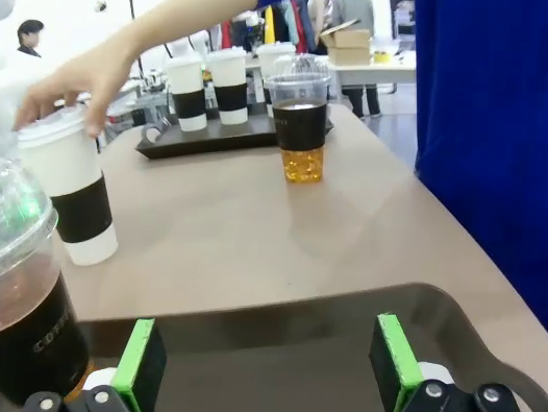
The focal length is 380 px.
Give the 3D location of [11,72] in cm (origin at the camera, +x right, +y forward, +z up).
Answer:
(-62.3, 70.9, 32.4)

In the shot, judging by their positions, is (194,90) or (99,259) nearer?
(99,259)

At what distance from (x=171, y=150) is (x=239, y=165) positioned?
0.510ft

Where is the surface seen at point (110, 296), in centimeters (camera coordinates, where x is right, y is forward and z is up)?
(-16.1, 34.2, -8.9)

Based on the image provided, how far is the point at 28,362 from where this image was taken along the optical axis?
14.9 centimetres

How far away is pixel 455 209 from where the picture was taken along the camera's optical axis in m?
0.462

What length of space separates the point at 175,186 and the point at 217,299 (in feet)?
0.968

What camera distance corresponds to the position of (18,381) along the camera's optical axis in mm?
149

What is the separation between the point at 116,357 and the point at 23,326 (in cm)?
13.6

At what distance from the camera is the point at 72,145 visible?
1.090 ft

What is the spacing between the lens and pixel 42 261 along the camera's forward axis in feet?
0.509

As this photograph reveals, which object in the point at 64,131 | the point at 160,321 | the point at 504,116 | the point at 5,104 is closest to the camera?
the point at 160,321

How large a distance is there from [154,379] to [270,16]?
13.843 ft

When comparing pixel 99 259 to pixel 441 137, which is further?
pixel 441 137

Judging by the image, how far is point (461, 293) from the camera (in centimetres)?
30.2

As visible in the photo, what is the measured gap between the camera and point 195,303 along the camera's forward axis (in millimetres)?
327

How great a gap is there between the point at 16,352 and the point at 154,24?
0.364 m

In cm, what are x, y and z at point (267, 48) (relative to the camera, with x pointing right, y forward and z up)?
(-1.5, 78.3, 34.6)

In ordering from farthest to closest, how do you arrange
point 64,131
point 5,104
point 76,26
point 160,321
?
point 76,26
point 5,104
point 64,131
point 160,321

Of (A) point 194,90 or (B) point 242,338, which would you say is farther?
(A) point 194,90

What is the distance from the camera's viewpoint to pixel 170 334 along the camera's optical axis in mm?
268

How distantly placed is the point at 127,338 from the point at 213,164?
0.418 m

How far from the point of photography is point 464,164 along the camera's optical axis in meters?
0.423
